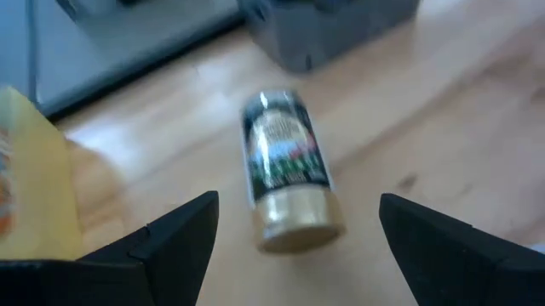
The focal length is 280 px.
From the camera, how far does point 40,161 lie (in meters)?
0.239

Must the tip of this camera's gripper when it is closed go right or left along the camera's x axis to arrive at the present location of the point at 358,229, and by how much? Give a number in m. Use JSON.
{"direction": "right", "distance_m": 0.051}

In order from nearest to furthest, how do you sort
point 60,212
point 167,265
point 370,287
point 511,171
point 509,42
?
point 167,265, point 370,287, point 511,171, point 60,212, point 509,42

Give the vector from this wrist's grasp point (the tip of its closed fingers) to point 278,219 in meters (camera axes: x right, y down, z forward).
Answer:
(-0.008, 0.018, 0.049)

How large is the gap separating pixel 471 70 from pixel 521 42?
0.062 meters

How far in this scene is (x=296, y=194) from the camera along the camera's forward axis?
163mm

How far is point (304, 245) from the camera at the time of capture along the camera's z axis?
183 mm

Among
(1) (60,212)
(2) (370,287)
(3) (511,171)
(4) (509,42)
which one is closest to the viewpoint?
(2) (370,287)

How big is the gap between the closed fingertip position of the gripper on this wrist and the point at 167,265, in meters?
0.056

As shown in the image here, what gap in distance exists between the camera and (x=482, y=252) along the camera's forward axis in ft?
0.202

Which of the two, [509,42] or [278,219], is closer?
[278,219]

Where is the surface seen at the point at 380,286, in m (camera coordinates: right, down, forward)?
(0.070, 0.087, 0.182)

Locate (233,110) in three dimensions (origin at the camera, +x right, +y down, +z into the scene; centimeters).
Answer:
(-4.3, -4.7, 28.7)

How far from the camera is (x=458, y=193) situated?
204 millimetres

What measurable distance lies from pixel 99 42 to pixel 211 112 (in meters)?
0.249

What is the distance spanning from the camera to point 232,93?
11.79 inches

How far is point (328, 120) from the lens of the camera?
0.259 m

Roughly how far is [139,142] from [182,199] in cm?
9.1

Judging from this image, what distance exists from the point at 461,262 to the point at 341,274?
0.444ft

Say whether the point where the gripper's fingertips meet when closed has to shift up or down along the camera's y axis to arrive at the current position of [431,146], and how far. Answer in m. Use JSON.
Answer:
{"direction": "up", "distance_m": 0.027}

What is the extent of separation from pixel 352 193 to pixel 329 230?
60 mm

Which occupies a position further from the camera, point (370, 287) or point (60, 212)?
point (60, 212)

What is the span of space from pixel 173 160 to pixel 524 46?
14.10 inches

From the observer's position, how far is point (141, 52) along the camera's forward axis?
1.138 feet

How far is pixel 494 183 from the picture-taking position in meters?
0.203

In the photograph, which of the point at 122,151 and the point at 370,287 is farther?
the point at 122,151

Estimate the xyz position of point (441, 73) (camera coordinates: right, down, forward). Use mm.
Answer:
(162, -80, 266)
